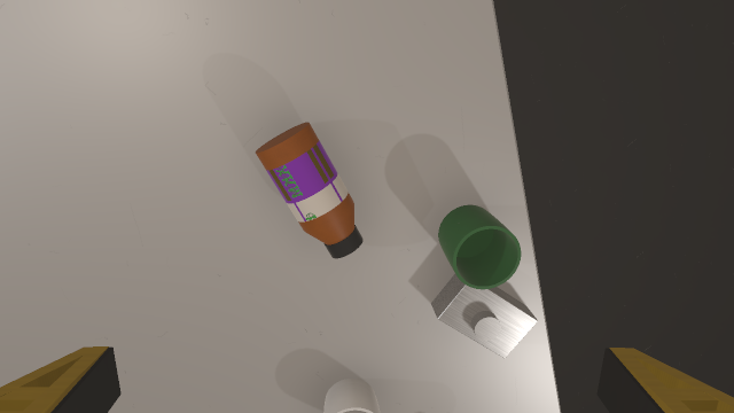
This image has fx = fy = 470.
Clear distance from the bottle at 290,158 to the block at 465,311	99 mm
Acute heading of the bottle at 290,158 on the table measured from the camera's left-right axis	63 deg
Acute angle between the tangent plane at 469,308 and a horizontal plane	0 deg
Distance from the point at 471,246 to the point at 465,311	58 mm
